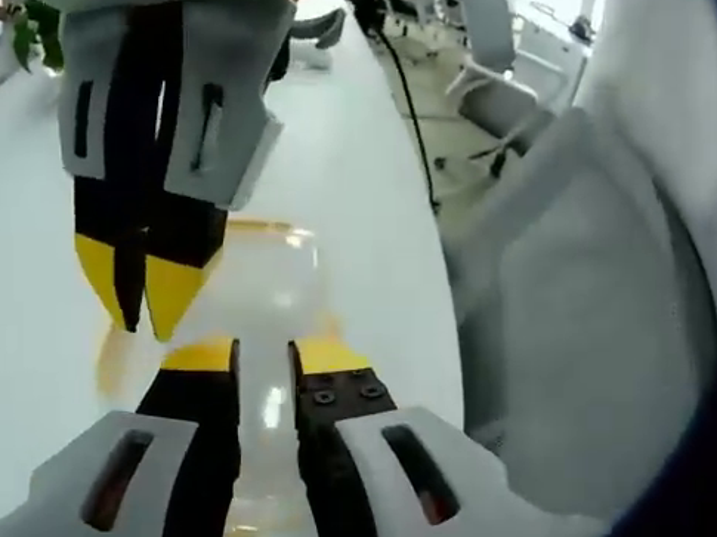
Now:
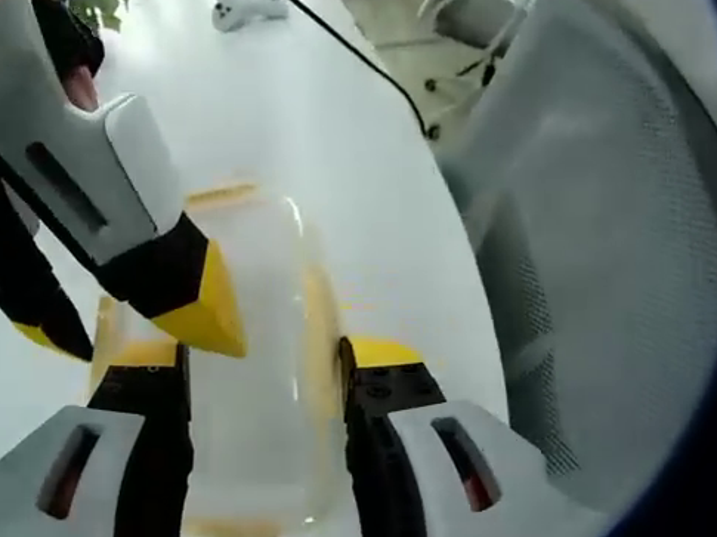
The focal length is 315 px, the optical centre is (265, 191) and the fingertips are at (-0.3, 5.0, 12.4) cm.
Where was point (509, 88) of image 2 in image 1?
[520, 189]
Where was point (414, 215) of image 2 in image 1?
[412, 279]
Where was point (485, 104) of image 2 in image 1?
[496, 198]
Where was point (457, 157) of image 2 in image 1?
[459, 241]
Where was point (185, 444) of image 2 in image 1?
[234, 449]
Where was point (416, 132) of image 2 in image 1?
[425, 203]
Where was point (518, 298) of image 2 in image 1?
[490, 384]
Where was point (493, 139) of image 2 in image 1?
[495, 230]
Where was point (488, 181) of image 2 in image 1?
[482, 265]
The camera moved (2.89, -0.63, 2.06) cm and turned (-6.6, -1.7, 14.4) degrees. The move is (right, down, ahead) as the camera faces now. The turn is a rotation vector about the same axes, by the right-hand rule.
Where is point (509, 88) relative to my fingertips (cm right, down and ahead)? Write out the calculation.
Match in image 1: (520, 189)
Lens distortion: too large to triangulate
Estimated depth ≈ 16.1 cm
Right of the camera ≈ 17.0 cm
Down from the camera ≈ -7.2 cm
From the fingertips = (right, down, depth) - fingertips = (17.0, -7.2, 16.1) - (-0.3, 5.0, 12.4) = (17.3, -12.2, 3.7) cm
Between the fingers? no
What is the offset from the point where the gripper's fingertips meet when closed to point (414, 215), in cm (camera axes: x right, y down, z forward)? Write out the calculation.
Match in image 1: (412, 279)
Lens distortion: too large to triangulate
Estimated depth ≈ 21.3 cm
Right of the camera ≈ 11.0 cm
Down from the camera ≈ 1.7 cm
From the fingertips = (right, down, depth) - fingertips = (11.0, 1.7, 21.3) - (-0.3, 5.0, 12.4) = (11.3, -3.3, 8.9) cm
Between the fingers? no
